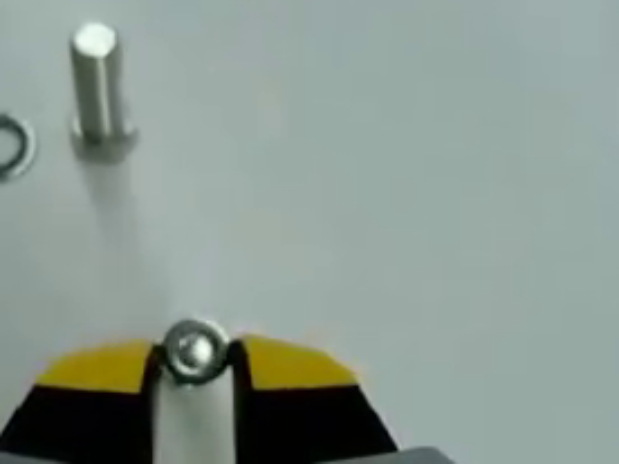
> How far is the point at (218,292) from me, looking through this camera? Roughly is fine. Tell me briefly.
About 198 millimeters.
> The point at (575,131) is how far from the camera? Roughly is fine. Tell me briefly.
Close to 325 millimeters.
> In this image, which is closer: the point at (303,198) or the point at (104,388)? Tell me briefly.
The point at (104,388), I think.
